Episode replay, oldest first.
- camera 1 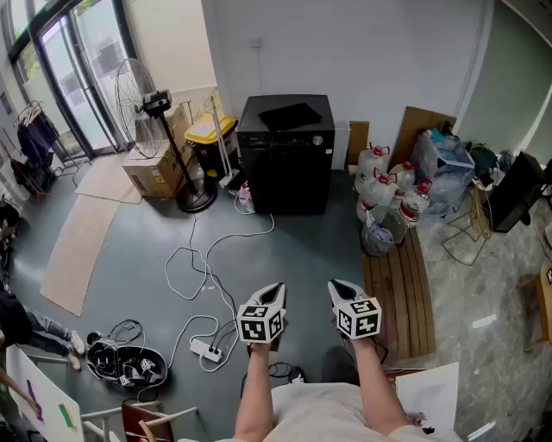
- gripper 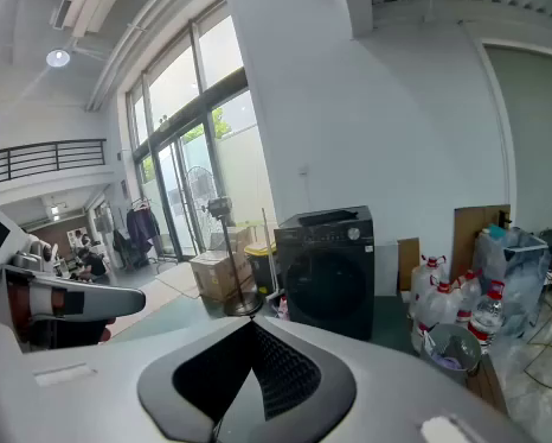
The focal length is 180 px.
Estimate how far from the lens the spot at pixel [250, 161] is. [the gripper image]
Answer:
221 cm
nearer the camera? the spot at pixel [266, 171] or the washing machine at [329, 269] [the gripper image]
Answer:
The washing machine at [329, 269]
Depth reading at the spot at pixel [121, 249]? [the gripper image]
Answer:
305 cm
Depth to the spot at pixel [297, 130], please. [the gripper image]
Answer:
162 cm
